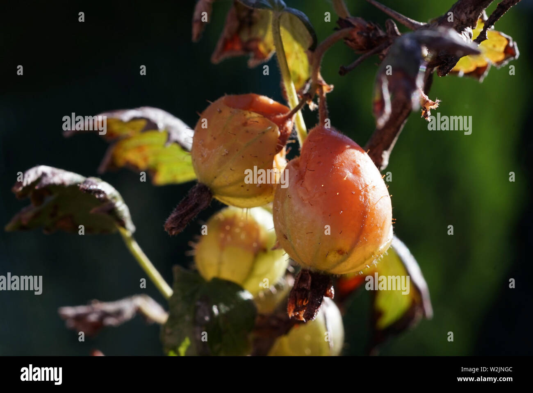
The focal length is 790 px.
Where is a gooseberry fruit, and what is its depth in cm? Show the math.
Location: (332, 205)
Opposite edges: (323, 126), (341, 273)
Apparent size = √((341 − 323)² + (273 − 126)²) = 148 px
Actual size ≈ 1.8 cm
Distance = focal length × actual size ÷ apparent size = 790 × 1.8 ÷ 148 = 9.6 cm
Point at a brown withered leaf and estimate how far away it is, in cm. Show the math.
Location: (68, 203)
Opposite edges: (12, 190), (129, 212)
Apparent size = √((129 − 12)² + (212 − 190)²) = 119 px
Actual size ≈ 1.8 cm
Distance = focal length × actual size ÷ apparent size = 790 × 1.8 ÷ 119 = 11.9 cm
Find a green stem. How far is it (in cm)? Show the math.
Location: (288, 77)
Opposite edges: (274, 12), (303, 143)
Apparent size = √((303 − 274)² + (143 − 12)²) = 134 px
Actual size ≈ 1.8 cm
Distance = focal length × actual size ÷ apparent size = 790 × 1.8 ÷ 134 = 10.6 cm
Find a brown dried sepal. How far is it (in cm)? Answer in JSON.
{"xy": [188, 208], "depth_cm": 10.5}
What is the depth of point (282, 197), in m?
0.10
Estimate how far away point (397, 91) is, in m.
0.08
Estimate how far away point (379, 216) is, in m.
0.10
